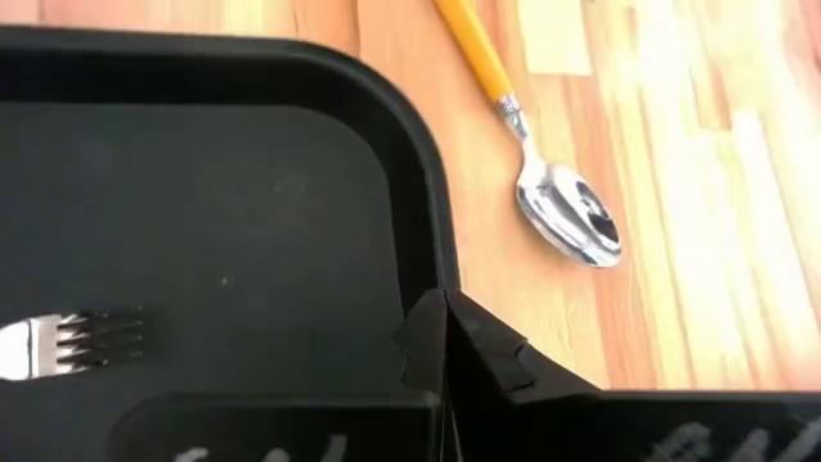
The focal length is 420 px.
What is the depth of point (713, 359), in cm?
21.8
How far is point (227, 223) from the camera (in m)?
0.174
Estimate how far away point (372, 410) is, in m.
0.035
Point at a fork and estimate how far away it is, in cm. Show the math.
Location: (60, 344)
Opposite edges: (66, 313), (75, 371)
Apparent size = √((75 − 66)² + (371 − 313)²) = 59 px
Physical size ≈ 2.1 cm
Depth = focal length × physical size ÷ apparent size = 420 × 2.1 ÷ 59 = 14.9 cm
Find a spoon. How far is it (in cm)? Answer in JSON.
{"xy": [562, 207], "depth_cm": 19.0}
